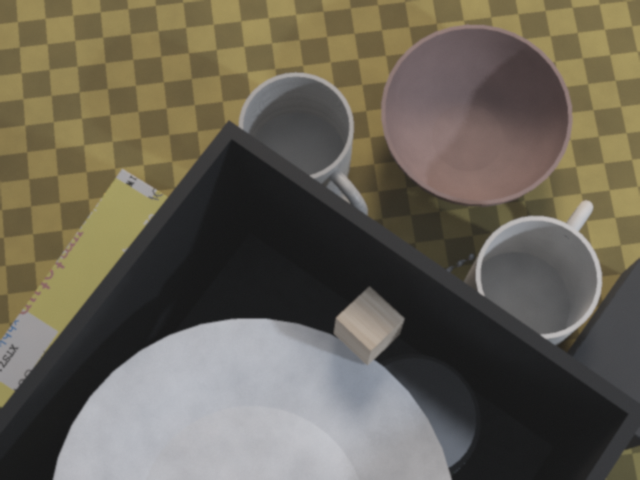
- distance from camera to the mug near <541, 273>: 91.6 cm
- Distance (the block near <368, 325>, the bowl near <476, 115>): 29.1 cm
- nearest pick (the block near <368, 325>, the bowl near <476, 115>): the block
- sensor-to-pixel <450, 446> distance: 75.9 cm
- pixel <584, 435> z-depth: 77.7 cm
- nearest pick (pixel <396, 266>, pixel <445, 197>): pixel <396, 266>
